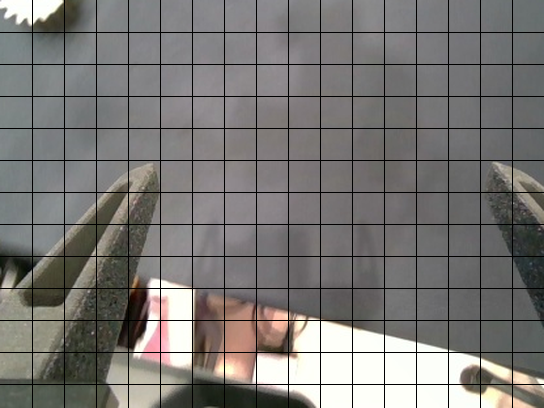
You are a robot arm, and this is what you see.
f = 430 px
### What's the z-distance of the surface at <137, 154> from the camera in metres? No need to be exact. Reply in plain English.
The range from the camera to the surface at <137, 154> is 0.30 m.

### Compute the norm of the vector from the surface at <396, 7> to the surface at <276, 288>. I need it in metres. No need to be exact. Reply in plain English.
The estimated distance from the surface at <276, 288> to the surface at <396, 7> is 0.22 m.

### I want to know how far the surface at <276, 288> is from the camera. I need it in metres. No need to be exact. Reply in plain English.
The estimated depth of the surface at <276, 288> from the camera is 0.30 m.

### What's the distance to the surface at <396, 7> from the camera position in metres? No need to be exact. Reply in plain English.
The camera sees the surface at <396, 7> at a depth of 0.30 m.

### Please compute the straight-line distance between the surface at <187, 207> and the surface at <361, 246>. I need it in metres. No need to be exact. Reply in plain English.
Straight-line distance, the surface at <187, 207> to the surface at <361, 246>: 0.13 m.

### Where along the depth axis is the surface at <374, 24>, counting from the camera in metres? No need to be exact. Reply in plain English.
In this image, the depth of the surface at <374, 24> is roughly 0.30 m.

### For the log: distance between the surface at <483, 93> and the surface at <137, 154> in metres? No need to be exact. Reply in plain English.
Taking depth into account, the surface at <483, 93> and the surface at <137, 154> are 0.25 m apart.

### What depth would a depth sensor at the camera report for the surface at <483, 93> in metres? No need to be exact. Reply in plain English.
The distance from the camera to the surface at <483, 93> is 0.30 m.

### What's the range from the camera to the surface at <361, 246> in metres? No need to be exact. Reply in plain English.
In camera coordinates, the surface at <361, 246> has a depth of 0.30 m.

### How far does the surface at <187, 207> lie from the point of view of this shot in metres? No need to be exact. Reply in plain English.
The depth of the surface at <187, 207> is 0.30 m.

